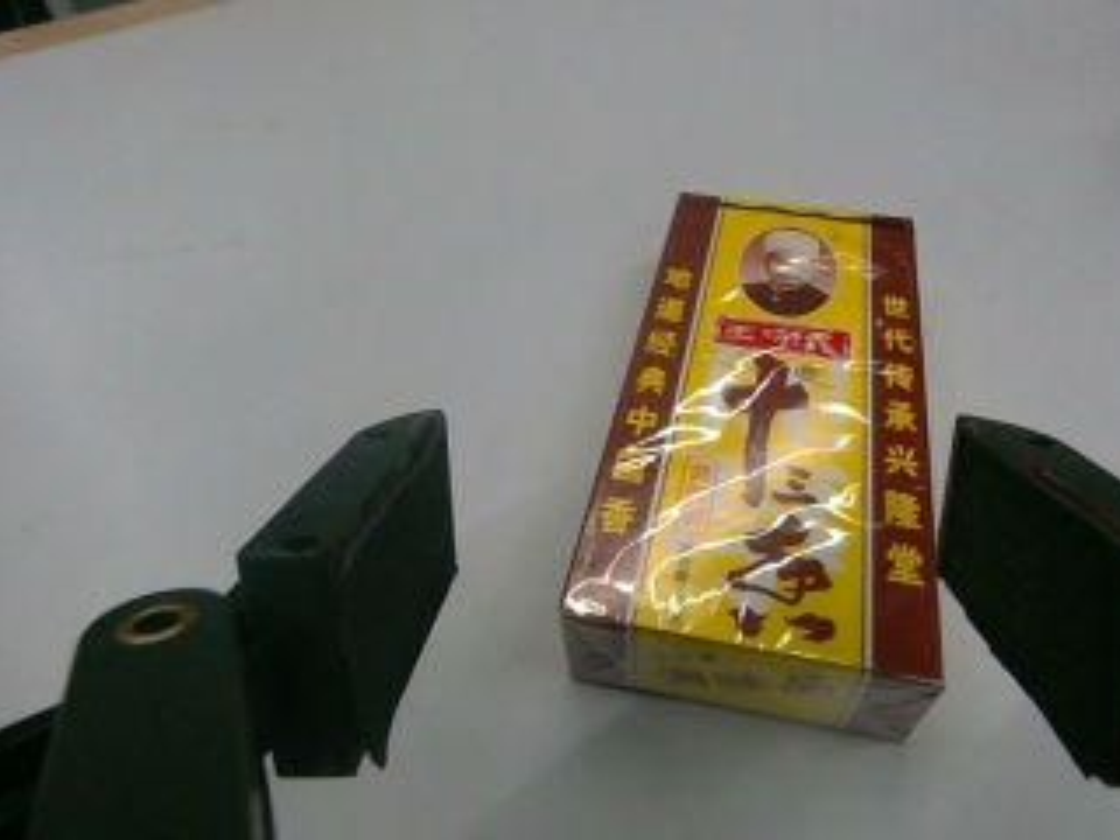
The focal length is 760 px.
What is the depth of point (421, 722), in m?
0.130
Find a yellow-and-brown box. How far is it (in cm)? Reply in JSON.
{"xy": [750, 600], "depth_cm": 11.8}
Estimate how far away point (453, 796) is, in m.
0.122
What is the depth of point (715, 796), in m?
0.122
